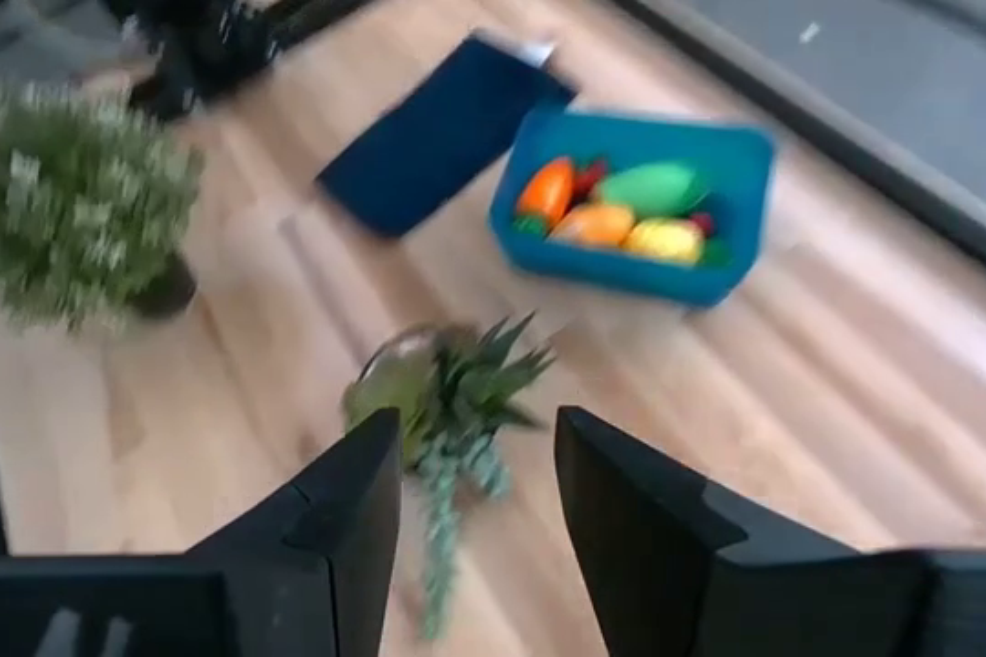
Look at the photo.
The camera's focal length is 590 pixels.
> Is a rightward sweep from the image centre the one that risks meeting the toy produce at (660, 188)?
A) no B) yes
B)
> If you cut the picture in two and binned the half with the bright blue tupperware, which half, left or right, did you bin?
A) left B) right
B)
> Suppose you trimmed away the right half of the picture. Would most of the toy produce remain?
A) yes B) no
B)
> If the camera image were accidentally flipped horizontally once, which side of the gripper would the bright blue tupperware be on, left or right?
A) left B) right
A)
